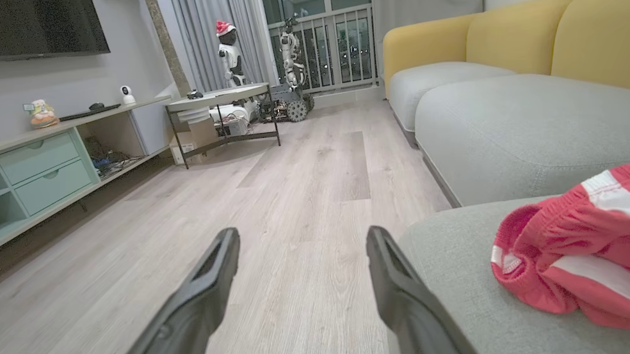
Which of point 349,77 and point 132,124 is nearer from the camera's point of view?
point 132,124

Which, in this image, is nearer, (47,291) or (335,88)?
(47,291)

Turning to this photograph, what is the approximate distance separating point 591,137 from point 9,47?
2.475 meters

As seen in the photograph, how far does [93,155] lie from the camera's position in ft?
6.953

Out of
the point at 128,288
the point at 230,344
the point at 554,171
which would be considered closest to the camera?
the point at 554,171

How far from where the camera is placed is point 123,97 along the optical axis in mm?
2423

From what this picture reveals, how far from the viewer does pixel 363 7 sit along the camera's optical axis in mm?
3682

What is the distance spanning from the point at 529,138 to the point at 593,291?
0.593 metres

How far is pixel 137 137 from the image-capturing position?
2150mm

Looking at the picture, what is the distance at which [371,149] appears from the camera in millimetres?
2034

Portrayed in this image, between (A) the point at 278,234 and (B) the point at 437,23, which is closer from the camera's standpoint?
(A) the point at 278,234

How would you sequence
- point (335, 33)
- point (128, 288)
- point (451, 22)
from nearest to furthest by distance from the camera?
point (128, 288), point (451, 22), point (335, 33)

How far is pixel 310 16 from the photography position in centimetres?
378.5

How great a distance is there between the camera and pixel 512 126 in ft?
2.739

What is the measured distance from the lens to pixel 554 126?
0.765m

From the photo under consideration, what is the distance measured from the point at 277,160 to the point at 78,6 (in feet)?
5.617

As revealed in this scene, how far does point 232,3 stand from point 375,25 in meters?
1.595

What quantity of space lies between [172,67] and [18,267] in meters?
2.055

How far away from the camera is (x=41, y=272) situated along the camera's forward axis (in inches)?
50.54

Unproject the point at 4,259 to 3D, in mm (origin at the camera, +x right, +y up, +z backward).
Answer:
(-1538, -408, -1469)

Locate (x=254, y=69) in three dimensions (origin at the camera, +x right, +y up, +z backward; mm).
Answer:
(-724, 1271, -3814)

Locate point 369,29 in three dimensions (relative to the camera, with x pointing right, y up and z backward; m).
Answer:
(0.622, 1.702, -3.774)

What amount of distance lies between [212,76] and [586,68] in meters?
3.388
